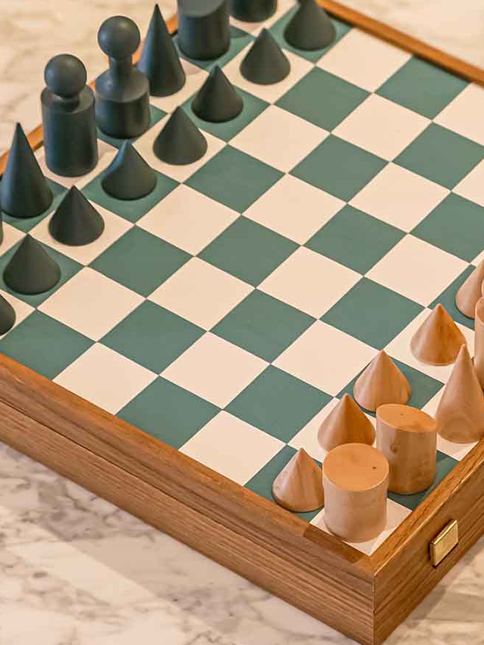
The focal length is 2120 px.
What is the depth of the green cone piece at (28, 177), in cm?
155.3
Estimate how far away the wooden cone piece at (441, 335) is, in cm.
146.3
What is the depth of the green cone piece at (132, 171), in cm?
157.9
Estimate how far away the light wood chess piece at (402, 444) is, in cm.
137.0
